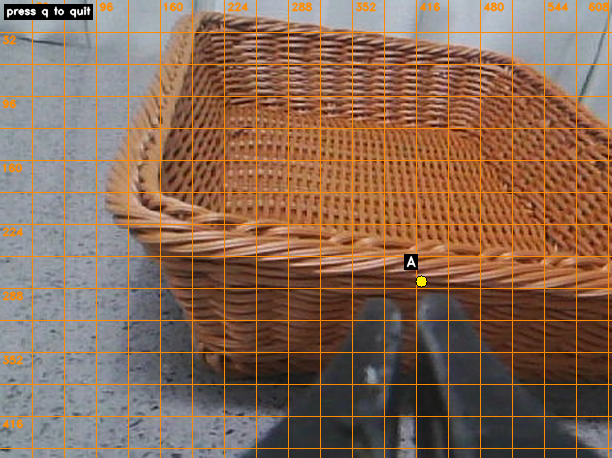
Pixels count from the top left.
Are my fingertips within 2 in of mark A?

No

